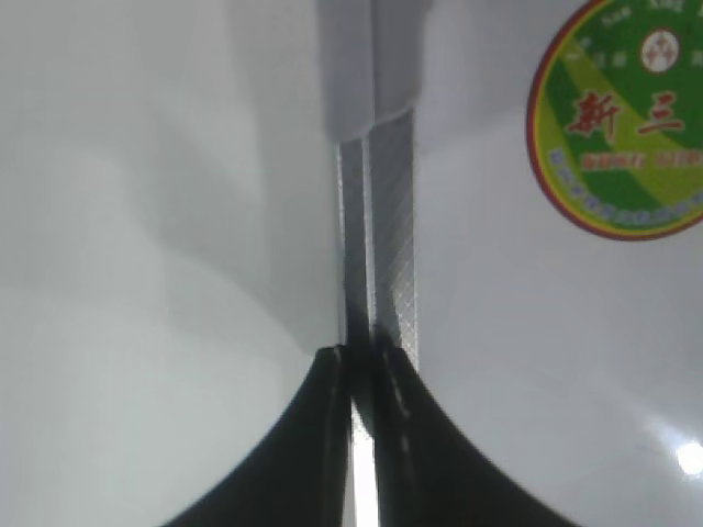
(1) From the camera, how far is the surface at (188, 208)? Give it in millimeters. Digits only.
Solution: 113
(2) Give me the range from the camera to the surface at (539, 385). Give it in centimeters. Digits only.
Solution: 12.8
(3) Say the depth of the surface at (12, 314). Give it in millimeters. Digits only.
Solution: 115
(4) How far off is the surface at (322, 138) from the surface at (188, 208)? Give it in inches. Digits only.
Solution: 1.2
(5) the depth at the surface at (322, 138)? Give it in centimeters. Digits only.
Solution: 11.3
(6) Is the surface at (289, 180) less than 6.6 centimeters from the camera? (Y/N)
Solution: N
